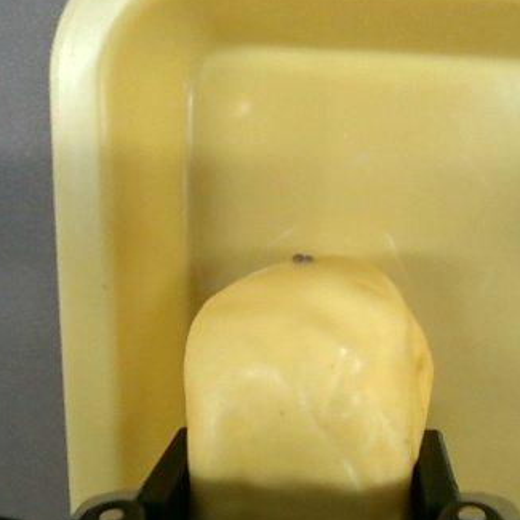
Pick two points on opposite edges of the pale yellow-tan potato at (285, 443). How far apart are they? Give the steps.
Actual span ≈ 5.3 cm
Endpoints: (188, 443), (421, 443)
Span in pixels = 421 − 188 = 233 px
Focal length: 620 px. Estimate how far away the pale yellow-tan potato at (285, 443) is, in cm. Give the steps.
Distance from the camera = focal length × actual span ÷ span in pixels = 620 × 5.3 ÷ 233 = 14.1 cm
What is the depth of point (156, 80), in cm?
16.7
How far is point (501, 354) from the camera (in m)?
0.181
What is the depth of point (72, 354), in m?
0.170
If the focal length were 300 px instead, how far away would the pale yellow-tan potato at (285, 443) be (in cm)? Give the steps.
Distance from the camera = focal length × actual span ÷ span in pixels = 300 × 5.3 ÷ 233 = 6.8 cm
